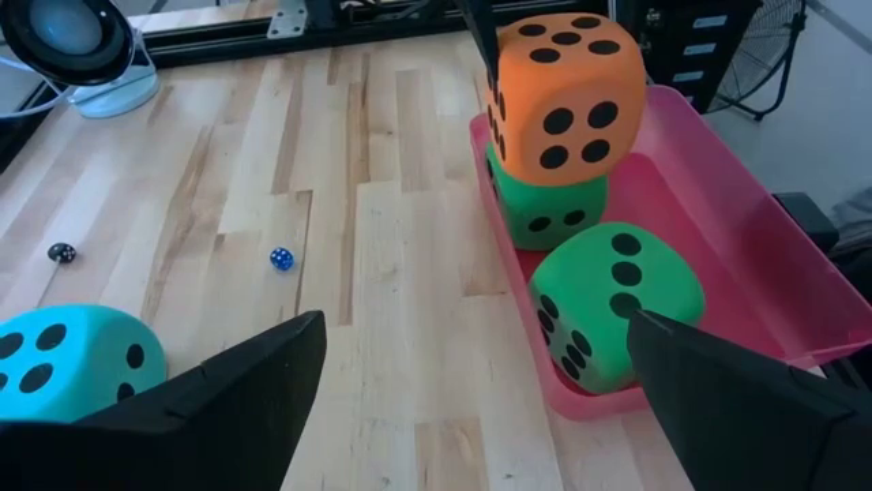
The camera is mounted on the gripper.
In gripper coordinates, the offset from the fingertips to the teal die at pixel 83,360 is 21.5 cm left, 9.0 cm down and 11.7 cm forward.
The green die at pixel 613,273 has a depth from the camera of 25.3 cm.
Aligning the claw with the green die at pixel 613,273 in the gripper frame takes 8.9 cm right and 4.4 cm down.
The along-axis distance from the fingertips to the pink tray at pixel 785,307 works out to 17.2 cm.
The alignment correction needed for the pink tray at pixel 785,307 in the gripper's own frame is 22.6 cm right and 8.4 cm down.
